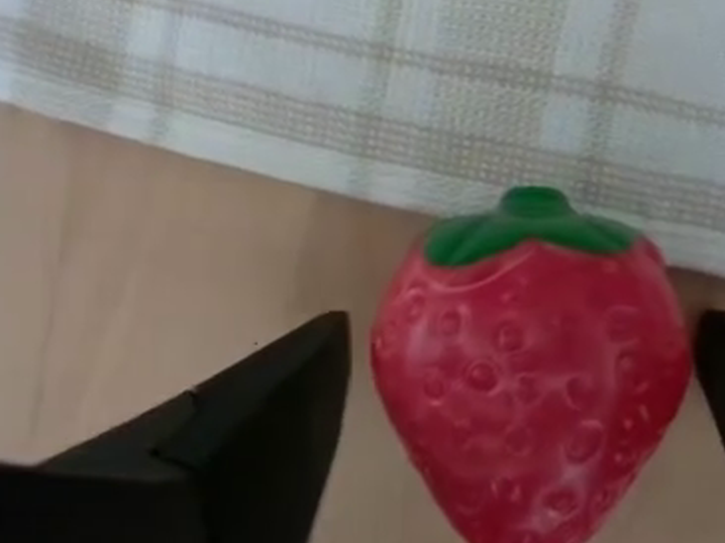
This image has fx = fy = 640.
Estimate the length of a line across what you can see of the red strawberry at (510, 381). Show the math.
Real size ≈ 4.0 cm
Endpoints: (434, 493), (619, 224)
Size in pixels = √((619 - 434)² + (493 - 224)²) = 326 px
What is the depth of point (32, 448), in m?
0.123
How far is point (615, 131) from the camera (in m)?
0.100
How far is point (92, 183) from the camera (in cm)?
11.4
